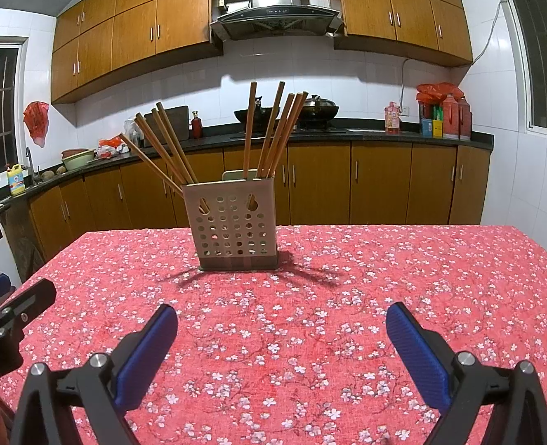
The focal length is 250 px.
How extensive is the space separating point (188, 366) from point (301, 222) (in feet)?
4.610

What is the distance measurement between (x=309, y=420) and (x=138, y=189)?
1.690 metres

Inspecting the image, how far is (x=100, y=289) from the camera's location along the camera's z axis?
343mm

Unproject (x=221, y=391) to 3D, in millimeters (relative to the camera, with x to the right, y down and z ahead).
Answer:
(-50, 154, 192)

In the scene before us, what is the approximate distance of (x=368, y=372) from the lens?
0.650 ft

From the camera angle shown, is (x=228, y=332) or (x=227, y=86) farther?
(x=227, y=86)

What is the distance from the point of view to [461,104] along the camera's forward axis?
55.13 inches

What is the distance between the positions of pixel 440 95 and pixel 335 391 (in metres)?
2.126

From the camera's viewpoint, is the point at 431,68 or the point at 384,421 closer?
the point at 384,421

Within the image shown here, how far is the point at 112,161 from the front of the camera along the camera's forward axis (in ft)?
4.767

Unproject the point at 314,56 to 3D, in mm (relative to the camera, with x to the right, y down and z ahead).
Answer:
(309, -1314, 1675)

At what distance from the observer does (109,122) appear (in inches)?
73.61

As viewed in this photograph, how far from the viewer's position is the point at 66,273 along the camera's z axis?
1.260ft

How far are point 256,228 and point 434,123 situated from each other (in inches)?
77.64

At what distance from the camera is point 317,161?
1.436 meters

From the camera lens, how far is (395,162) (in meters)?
1.416

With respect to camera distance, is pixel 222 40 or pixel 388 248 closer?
pixel 388 248

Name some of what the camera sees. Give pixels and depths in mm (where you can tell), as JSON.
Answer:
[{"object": "red floral tablecloth", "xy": [407, 281], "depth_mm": 325}, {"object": "beige perforated utensil holder", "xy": [235, 228], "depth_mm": 363}, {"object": "wok", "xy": [259, 114]}]
